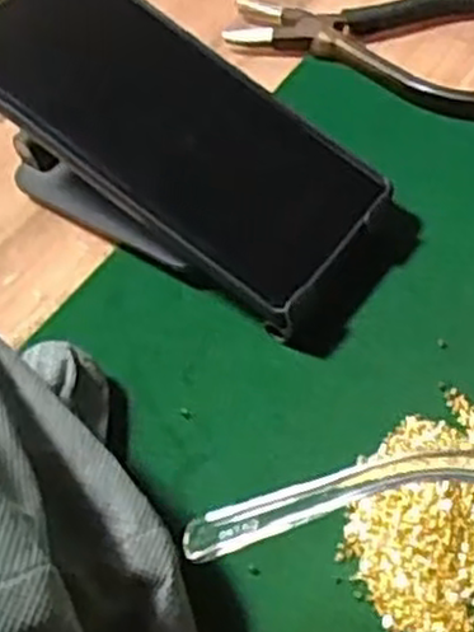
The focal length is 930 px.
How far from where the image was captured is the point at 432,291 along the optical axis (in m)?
0.348

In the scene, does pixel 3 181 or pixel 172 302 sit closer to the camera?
pixel 172 302

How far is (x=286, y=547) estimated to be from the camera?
0.299 m

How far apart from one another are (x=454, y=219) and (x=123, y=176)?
13.1cm

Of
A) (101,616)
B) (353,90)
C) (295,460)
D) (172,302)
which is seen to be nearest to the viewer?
(101,616)

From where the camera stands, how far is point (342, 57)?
1.389ft

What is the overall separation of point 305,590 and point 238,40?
0.263 meters

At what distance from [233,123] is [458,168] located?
96mm

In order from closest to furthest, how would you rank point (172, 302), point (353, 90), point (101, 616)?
1. point (101, 616)
2. point (172, 302)
3. point (353, 90)

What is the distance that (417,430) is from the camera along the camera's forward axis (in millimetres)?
313

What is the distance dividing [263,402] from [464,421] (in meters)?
0.072

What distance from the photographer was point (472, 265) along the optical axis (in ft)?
1.156

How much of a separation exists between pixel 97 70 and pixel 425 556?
0.217 meters

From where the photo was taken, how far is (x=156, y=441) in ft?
1.088

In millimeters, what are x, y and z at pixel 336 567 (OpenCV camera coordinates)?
(32, 80, 293)

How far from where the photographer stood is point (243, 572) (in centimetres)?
29.8

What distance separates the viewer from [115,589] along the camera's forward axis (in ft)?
0.861

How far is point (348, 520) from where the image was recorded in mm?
298

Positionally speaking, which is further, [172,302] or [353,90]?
[353,90]

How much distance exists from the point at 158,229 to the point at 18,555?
0.160 metres

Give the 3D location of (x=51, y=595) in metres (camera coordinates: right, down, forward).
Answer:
(-0.041, 0.063, 0.213)

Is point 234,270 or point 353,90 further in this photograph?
point 353,90

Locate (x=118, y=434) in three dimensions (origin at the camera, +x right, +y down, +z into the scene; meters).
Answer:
(-0.041, 0.041, 0.329)
